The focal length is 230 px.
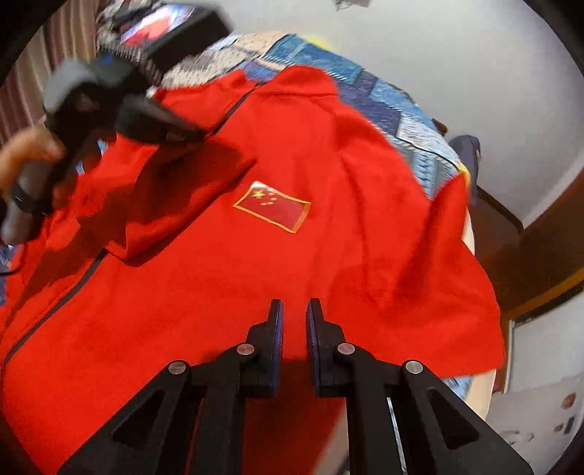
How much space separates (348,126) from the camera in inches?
8.96

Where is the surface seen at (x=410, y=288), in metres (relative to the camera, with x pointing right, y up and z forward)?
(0.084, -0.030, 0.144)

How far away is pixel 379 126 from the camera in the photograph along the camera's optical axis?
318 mm

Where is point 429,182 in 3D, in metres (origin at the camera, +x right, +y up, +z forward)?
(0.190, 0.089, 0.265)

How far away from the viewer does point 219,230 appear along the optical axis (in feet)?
0.58

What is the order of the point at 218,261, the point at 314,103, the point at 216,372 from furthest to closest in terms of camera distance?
the point at 314,103, the point at 218,261, the point at 216,372

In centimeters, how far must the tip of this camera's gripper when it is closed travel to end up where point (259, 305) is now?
2.6

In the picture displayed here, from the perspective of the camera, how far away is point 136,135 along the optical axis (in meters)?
0.10

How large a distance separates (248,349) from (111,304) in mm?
128

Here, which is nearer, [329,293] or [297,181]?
[329,293]

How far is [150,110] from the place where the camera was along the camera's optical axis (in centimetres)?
9.4

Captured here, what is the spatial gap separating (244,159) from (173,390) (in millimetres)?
208

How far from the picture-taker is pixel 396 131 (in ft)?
1.06

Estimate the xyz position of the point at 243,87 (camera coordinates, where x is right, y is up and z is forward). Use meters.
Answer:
(-0.077, 0.241, 0.273)

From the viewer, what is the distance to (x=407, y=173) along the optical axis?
8.57 inches

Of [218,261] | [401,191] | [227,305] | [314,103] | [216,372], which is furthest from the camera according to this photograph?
[314,103]

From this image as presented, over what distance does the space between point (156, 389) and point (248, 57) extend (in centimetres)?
68.1

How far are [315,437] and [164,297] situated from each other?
135mm

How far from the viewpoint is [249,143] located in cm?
22.1

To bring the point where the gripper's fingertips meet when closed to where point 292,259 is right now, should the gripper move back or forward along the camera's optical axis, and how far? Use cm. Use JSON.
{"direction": "forward", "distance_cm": 3.8}

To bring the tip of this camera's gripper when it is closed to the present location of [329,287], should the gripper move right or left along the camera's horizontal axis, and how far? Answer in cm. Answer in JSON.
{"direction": "right", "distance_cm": 2.4}

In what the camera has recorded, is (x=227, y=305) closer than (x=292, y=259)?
Yes

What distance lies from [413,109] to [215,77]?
1.603ft

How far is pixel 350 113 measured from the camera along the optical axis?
0.23 m

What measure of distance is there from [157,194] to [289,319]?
0.16 m

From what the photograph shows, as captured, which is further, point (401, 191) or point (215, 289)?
point (401, 191)

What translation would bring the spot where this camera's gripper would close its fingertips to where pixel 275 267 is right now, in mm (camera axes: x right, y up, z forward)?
(-15, 21, 32)
